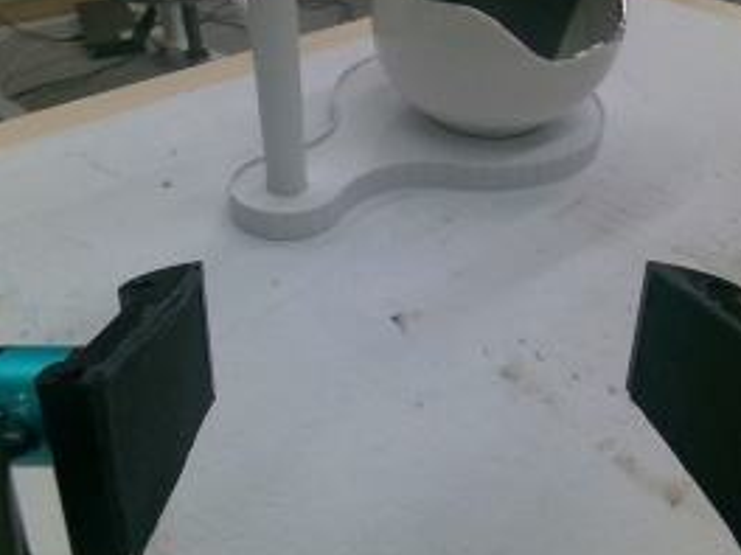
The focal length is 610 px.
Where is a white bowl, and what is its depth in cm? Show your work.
Position in the image: (489, 91)
Opposite edges: (377, 47), (616, 47)
Apparent size = 616 - 377 = 239 px
True size ≈ 12.0 cm
Depth = focal length × true size / apparent size = 610 × 12.0 / 239 = 30.6 cm
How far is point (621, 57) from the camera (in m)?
0.47
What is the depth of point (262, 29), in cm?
25.0
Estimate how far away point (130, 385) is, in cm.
7.5
